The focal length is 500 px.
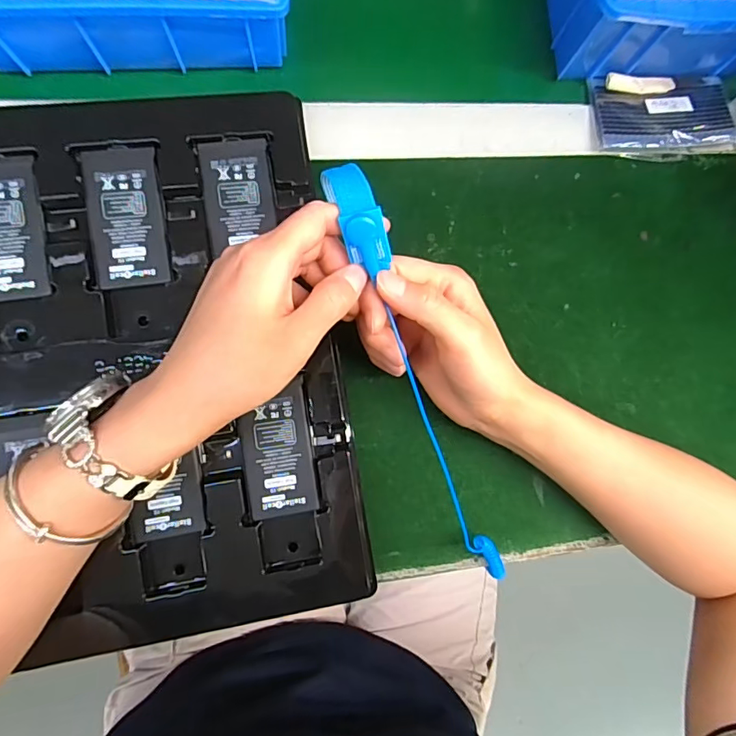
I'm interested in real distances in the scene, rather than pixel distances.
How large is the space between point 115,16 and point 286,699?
458 millimetres

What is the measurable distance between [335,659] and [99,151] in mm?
412

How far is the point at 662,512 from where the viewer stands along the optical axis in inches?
12.08

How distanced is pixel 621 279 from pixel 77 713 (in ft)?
1.95

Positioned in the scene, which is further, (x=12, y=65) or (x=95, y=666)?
(x=95, y=666)

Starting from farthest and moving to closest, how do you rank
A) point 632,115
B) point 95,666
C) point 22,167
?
point 95,666 → point 632,115 → point 22,167

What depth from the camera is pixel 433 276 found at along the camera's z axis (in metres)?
0.28

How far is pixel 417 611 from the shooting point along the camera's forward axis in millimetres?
466

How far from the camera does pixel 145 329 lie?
1.075ft

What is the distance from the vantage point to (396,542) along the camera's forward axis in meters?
0.35

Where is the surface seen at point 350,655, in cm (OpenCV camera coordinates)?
(-1.2, 24.6, 42.9)

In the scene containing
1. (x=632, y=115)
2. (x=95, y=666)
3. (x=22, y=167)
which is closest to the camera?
(x=22, y=167)

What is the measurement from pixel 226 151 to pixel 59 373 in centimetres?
17.3

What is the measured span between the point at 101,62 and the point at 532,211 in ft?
1.01

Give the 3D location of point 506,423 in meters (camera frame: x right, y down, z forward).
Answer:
(0.087, 0.034, 0.299)

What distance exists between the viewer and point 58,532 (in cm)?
25.3

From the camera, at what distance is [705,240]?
14.76 inches

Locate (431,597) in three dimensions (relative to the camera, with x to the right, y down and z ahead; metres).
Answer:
(0.063, 0.217, 0.469)

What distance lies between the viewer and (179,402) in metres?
0.24

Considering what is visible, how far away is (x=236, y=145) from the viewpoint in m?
0.33

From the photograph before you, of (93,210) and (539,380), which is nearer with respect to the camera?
(93,210)

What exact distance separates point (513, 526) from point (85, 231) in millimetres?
347

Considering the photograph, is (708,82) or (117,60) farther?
(708,82)
